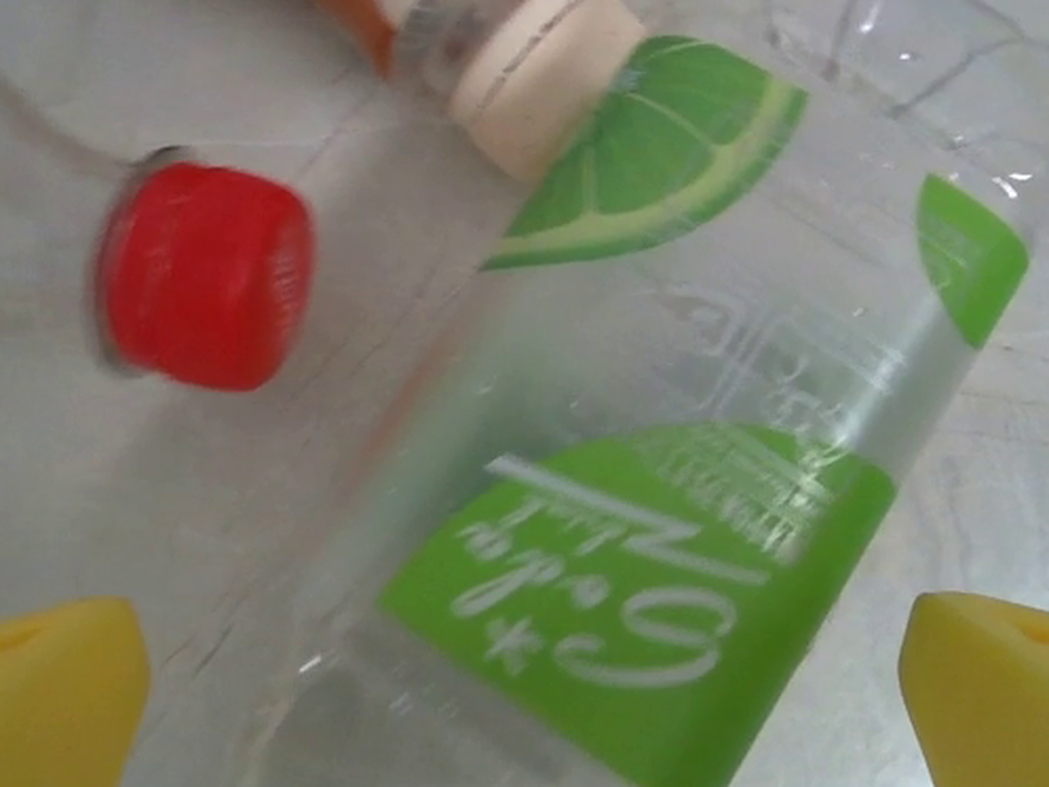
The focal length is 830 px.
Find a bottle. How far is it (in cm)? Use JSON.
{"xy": [615, 505], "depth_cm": 8.2}
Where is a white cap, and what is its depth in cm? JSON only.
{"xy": [558, 51], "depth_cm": 12.2}
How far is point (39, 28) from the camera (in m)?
0.154
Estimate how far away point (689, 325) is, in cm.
8.6
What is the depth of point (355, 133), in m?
0.151
